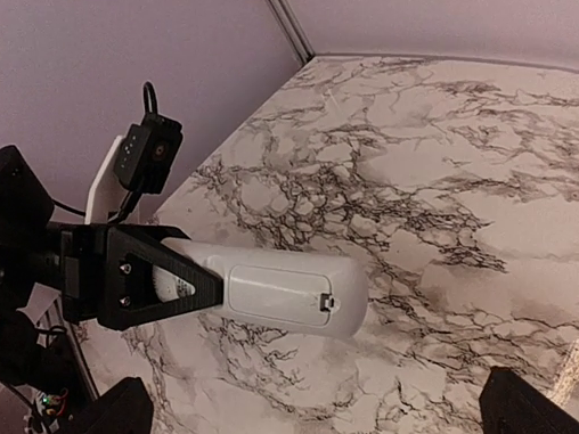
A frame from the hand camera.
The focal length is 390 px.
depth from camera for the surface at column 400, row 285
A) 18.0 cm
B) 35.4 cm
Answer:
B
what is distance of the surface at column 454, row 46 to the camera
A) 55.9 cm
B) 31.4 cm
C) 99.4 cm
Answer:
A
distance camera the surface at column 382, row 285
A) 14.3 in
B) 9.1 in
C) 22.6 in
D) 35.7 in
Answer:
A
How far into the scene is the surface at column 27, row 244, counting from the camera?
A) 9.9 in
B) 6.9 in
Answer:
A
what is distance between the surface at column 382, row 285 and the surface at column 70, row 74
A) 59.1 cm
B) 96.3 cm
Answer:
A
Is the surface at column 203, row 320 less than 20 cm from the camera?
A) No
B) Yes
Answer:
A
